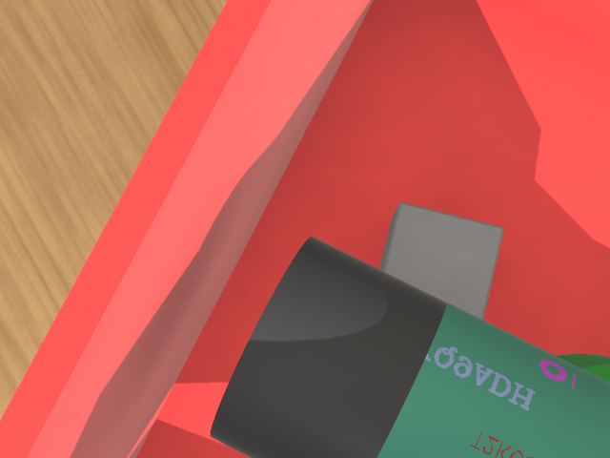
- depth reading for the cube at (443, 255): 342 mm
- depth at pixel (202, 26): 394 mm
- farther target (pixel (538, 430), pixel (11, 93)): Pixel (11, 93)
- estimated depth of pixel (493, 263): 342 mm
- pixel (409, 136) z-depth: 384 mm
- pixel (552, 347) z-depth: 372 mm
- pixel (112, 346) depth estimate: 232 mm
